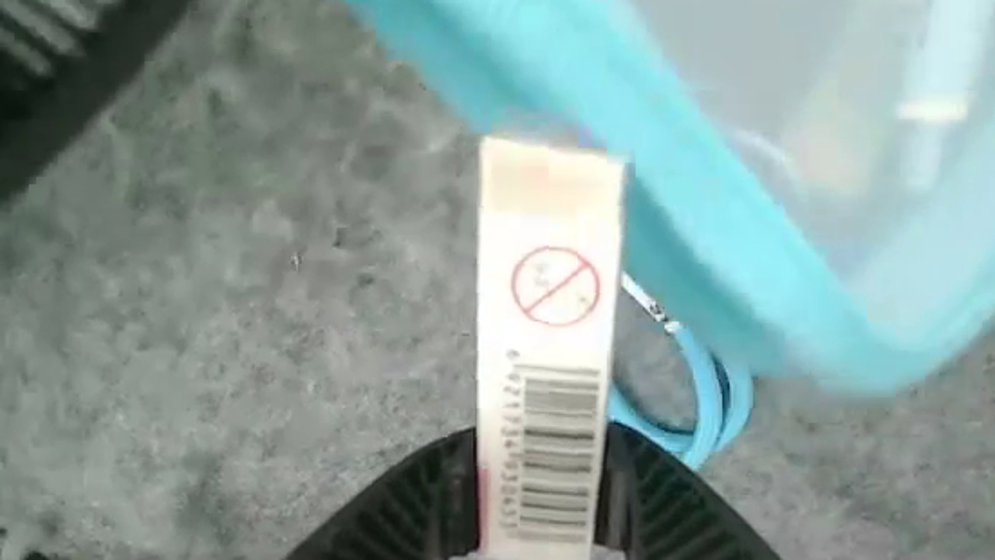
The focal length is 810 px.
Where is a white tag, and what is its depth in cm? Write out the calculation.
Pixel: (546, 349)
Edge pixels: (477, 353), (610, 357)
Span in the image = √((610 − 477)² + (357 − 353)²) = 133 px
Physical span ≈ 1.7 cm
Distance = focal length × physical span / span in the image = 810 × 1.7 / 133 = 10.4 cm
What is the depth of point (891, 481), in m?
0.21
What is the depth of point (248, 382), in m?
0.20
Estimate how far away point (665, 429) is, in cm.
20.6
